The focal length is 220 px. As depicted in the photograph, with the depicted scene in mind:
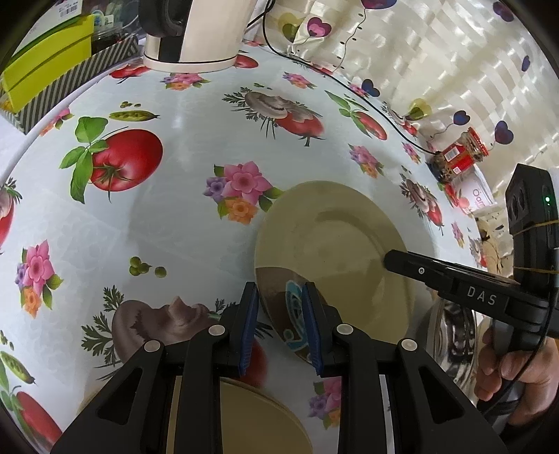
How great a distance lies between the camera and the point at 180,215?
0.443 ft

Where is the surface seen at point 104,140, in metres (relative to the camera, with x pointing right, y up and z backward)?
(-0.153, 0.083, -0.129)

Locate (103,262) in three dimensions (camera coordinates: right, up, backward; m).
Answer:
(-0.112, -0.018, -0.103)

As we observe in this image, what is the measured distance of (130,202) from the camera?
0.406 ft

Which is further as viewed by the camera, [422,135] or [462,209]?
[422,135]

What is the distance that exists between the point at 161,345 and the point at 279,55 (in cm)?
46.8

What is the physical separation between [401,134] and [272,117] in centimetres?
30.0

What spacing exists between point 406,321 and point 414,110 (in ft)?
1.533

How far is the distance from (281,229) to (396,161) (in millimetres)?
255

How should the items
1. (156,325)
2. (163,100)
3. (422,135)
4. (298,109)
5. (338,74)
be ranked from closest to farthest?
(156,325), (163,100), (298,109), (338,74), (422,135)

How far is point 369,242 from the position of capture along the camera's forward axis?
0.564 ft

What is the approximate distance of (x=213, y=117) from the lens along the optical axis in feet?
0.590

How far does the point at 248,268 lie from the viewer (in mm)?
139

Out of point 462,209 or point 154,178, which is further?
point 462,209

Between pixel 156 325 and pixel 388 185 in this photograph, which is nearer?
pixel 156 325

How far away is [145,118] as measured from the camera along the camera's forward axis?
0.499 feet

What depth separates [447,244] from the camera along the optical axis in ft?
0.846

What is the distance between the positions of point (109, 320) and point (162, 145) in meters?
0.138

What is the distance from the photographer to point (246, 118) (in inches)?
7.62

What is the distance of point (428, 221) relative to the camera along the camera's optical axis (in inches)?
10.01

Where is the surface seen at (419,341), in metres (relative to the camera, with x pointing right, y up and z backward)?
(0.147, -0.110, -0.167)

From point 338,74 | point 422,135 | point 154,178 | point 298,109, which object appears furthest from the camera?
point 422,135

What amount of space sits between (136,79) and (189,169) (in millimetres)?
175
